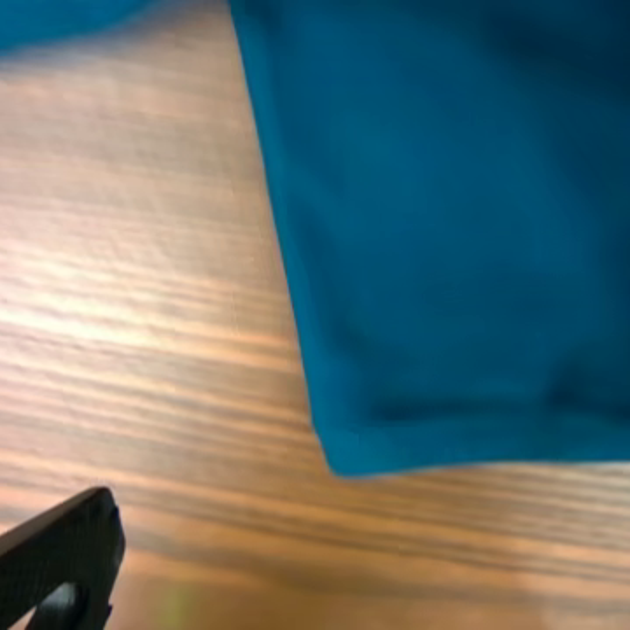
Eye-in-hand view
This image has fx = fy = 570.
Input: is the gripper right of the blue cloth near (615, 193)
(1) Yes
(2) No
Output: (2) No
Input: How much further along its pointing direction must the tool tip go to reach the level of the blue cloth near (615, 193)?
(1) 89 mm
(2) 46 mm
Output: (1) 89 mm
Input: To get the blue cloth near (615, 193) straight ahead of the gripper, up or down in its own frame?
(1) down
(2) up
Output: (2) up
